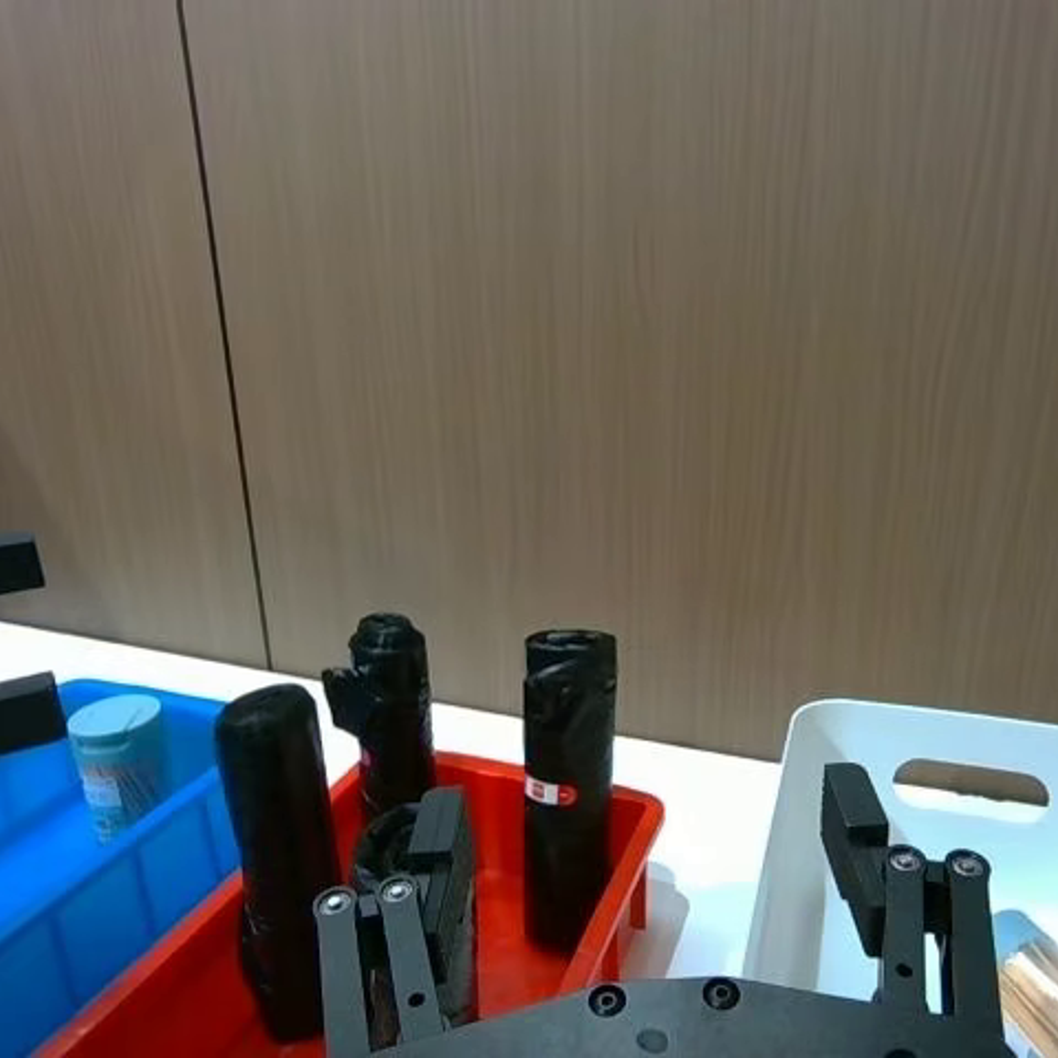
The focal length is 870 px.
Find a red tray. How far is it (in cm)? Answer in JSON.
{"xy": [181, 1001], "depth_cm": 36.0}
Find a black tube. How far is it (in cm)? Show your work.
Pixel: (265, 728)
Opposite edges: (244, 868), (335, 857)
Span in the image = √((335 - 244)² + (868 - 857)²) = 92 px
Actual span ≈ 3.8 cm
Depth = focal length × actual span / span in the image = 870 × 3.8 / 92 = 35.9 cm
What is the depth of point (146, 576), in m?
0.75
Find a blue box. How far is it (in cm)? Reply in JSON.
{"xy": [40, 913], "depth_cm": 37.7}
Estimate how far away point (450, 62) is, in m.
0.55
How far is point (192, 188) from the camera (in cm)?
62.4
